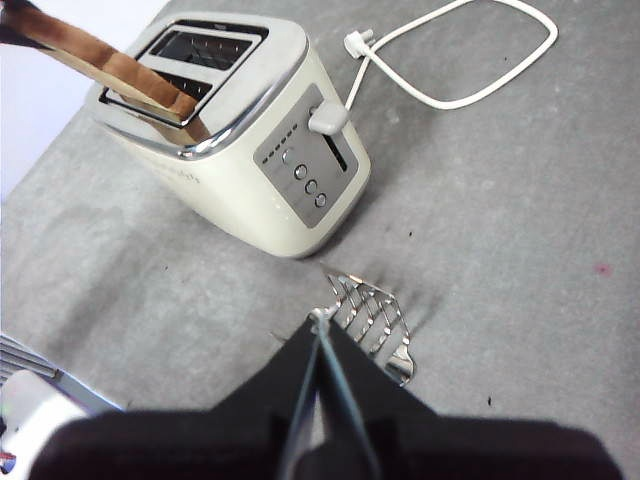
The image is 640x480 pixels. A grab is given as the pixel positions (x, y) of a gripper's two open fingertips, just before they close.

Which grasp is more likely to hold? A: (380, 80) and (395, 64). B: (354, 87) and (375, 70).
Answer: A

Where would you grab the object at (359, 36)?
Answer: [[377, 79], [395, 64]]

